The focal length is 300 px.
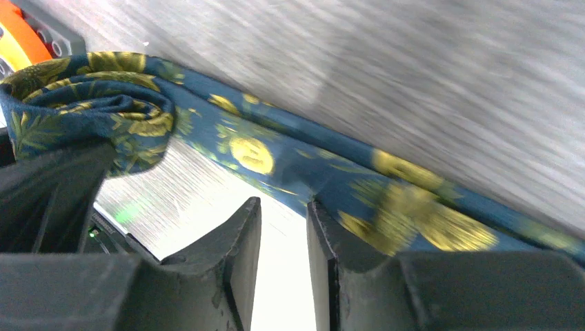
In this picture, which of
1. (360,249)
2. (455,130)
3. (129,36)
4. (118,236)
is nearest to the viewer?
(360,249)

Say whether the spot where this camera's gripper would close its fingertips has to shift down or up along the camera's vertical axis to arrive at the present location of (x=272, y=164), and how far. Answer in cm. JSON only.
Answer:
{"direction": "up", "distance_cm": 2.0}

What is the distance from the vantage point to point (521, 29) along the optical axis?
3.31 inches

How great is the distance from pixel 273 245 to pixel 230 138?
0.258 ft

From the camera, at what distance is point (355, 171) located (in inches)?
4.91

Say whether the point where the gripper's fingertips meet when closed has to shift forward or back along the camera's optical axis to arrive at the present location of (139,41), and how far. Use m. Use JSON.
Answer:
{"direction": "forward", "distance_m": 0.020}

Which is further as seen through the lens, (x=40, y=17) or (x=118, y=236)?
(x=118, y=236)

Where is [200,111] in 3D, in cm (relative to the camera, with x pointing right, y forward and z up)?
(-4.7, 15.7, 3.1)

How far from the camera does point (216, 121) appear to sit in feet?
0.505

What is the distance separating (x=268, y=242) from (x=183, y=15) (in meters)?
0.137

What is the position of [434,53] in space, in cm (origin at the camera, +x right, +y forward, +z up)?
(4.8, 9.8, 3.8)

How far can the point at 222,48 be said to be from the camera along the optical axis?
0.142 metres

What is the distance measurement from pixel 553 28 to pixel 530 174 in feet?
0.148

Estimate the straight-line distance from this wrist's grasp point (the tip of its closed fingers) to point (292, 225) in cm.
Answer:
2.9

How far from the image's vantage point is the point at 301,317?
0.702ft

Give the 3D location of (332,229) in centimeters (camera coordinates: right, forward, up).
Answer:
(1.5, 10.0, -2.0)

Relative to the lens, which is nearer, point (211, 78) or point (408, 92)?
point (408, 92)

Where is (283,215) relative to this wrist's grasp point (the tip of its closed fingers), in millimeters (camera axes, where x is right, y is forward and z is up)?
(0, 25, -9)

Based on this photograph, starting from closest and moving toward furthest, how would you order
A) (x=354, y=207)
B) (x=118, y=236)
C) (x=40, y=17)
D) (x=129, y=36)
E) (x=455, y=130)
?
(x=455, y=130), (x=354, y=207), (x=129, y=36), (x=40, y=17), (x=118, y=236)

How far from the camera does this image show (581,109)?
0.085 m

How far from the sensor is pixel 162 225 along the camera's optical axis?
10.37 inches

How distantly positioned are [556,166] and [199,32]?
153mm

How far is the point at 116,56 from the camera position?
15.7cm

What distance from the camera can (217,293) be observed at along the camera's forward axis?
0.057m

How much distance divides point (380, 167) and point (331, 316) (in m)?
0.071

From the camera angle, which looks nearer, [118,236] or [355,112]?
[355,112]

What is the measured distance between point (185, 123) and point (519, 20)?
15.0 centimetres
